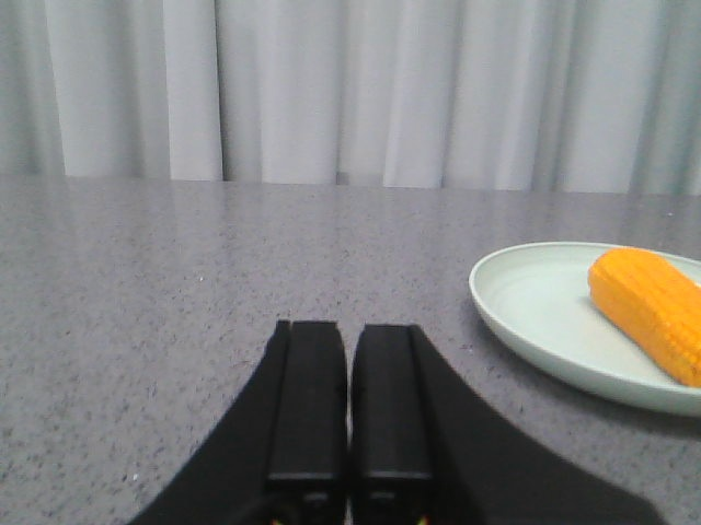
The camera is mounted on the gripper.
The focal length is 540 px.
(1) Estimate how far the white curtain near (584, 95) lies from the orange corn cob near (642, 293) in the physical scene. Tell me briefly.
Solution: 0.437 meters
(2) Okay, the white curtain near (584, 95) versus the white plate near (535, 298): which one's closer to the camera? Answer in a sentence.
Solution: That's the white plate.
